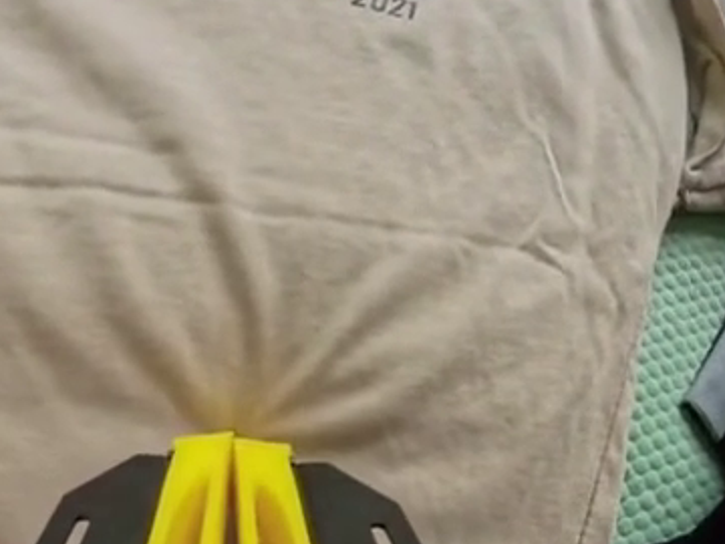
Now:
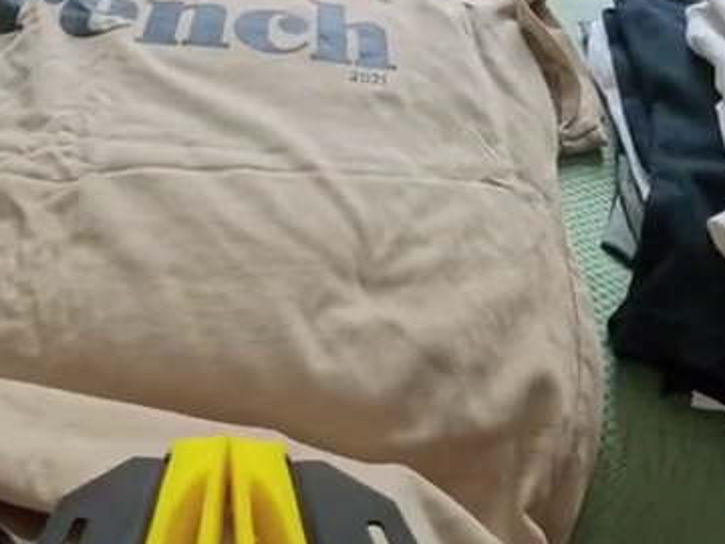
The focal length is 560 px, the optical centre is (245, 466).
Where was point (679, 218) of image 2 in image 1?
out of view
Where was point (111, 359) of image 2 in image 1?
out of view
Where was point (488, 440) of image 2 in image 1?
out of view
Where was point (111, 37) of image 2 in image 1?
out of view
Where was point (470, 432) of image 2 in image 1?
out of view
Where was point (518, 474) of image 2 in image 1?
out of view
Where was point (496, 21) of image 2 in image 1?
out of view
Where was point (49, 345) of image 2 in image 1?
out of view
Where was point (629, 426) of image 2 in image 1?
out of view
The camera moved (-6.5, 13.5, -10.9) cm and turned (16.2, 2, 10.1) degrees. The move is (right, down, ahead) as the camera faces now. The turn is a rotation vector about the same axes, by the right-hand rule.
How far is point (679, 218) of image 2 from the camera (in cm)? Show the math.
Same point in image 1: out of view, so can't triangulate
Depth by eye ≈ 22.3 cm
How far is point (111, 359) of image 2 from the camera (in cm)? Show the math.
Same point in image 1: out of view, so can't triangulate
Depth by eye ≈ 26.1 cm
